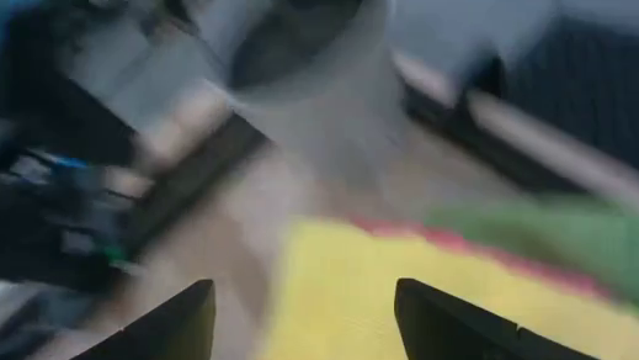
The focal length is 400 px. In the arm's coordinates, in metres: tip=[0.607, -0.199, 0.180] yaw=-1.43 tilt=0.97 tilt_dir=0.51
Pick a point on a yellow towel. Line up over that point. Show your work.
Yellow towel: pixel (352, 315)
Spot straight below the gripper: (380, 351)
Offset right in the picture ≈ -0.012 m
Offset up in the picture ≈ 0.018 m
Picture right, in the arm's axes = (cos(yaw), sin(yaw)) = (cos(-1.43), sin(-1.43)) = (0.140, -0.990)
Picture up, in the arm's axes = (-sin(yaw), cos(yaw)) = (0.990, 0.140)
Move = offset right * picture right + offset up * picture up = -0.012 * (0.140, -0.990) + 0.018 * (0.990, 0.140) = (0.016, 0.014) m
Target = tip + move = (0.607, -0.199) + (0.016, 0.014) = (0.623, -0.185) m
Distance to move = sqrt(0.016^2 + 0.014^2) = 0.021 m
Lined up to begin with (within 0.02 m)? 0.021 >= 0.02, so no
